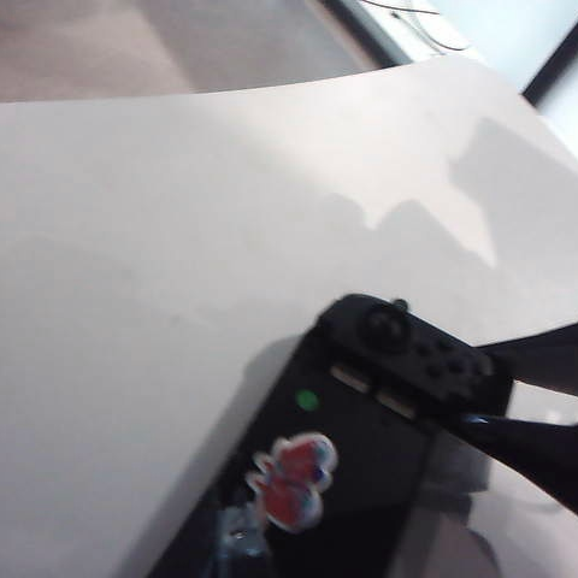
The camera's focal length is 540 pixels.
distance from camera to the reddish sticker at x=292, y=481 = 23.9 cm
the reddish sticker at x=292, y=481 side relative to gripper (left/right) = right
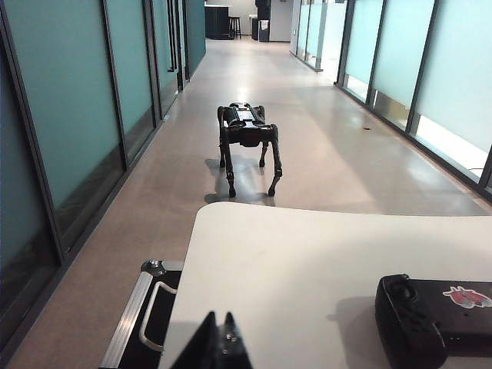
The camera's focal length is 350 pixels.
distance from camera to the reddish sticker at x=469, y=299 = 38.7 cm
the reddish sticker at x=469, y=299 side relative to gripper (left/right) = right
